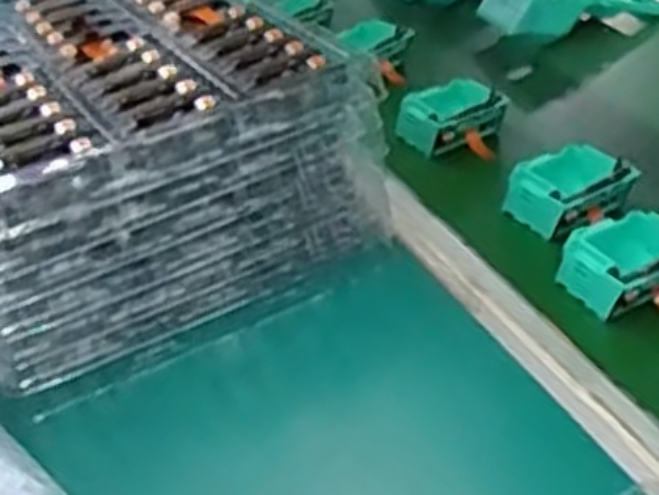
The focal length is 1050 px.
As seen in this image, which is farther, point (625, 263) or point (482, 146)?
point (482, 146)

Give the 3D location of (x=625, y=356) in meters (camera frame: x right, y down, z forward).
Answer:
(0.187, 0.069, 0.665)

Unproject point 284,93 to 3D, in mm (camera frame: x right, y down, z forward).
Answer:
(-29, -100, 678)

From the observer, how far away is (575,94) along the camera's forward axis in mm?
997

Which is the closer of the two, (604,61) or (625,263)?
(625,263)

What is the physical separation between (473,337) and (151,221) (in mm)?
216

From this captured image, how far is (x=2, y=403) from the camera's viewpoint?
26.10 inches

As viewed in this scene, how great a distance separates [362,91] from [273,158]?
0.08 m

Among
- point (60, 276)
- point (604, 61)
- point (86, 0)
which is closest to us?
point (60, 276)

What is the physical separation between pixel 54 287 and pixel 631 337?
36.4 centimetres

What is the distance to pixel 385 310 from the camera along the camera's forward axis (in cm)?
71.6

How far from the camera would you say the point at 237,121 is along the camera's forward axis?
66.7 cm

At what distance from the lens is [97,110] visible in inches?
27.31

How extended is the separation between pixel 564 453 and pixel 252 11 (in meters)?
0.41

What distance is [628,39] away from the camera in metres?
1.07

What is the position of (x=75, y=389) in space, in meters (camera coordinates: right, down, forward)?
(-0.159, 0.088, 0.679)

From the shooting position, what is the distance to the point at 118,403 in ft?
2.26

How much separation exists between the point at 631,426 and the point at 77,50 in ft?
1.58

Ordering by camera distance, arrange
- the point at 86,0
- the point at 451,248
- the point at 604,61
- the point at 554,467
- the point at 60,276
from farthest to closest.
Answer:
the point at 604,61 → the point at 86,0 → the point at 451,248 → the point at 60,276 → the point at 554,467

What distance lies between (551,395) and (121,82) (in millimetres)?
360

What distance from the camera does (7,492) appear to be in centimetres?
51.5

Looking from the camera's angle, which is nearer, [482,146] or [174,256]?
[174,256]

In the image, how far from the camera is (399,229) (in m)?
0.76
